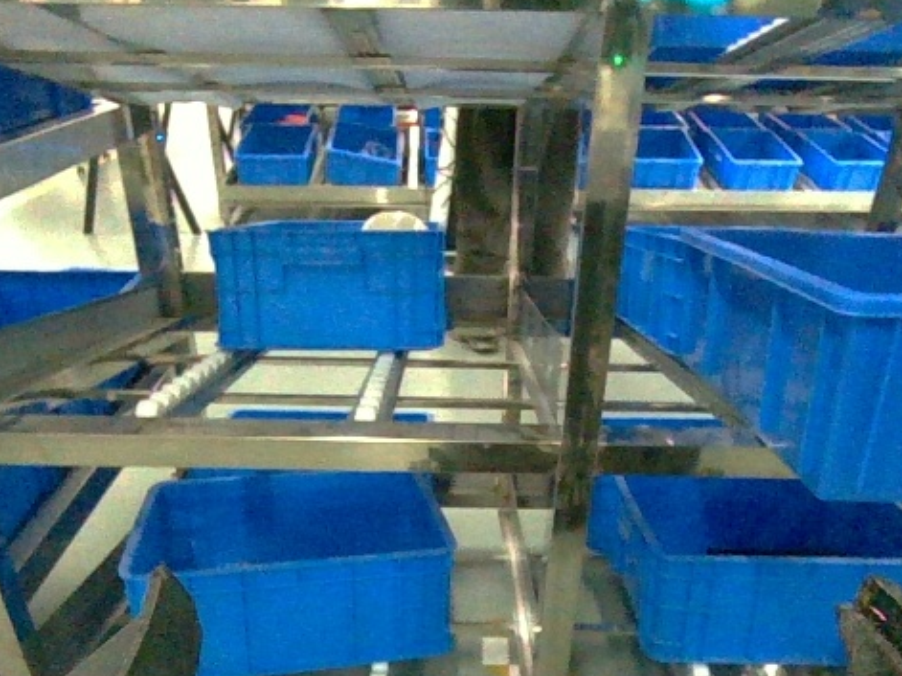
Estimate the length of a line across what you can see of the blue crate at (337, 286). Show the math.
Physical size ~ 30.4 cm
Endpoints: (217, 286), (443, 286)
Size in the image = 443 - 217 = 226 px
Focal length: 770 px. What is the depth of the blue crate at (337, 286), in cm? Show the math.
Depth = focal length * physical size / size in the image = 770 * 30.4 / 226 = 103.6 cm
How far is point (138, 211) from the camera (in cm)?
135.9
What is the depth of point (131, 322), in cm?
128.6
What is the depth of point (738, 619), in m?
1.054
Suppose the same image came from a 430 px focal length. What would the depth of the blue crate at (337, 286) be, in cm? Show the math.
Depth = focal length * physical size / size in the image = 430 * 30.4 / 226 = 57.8 cm
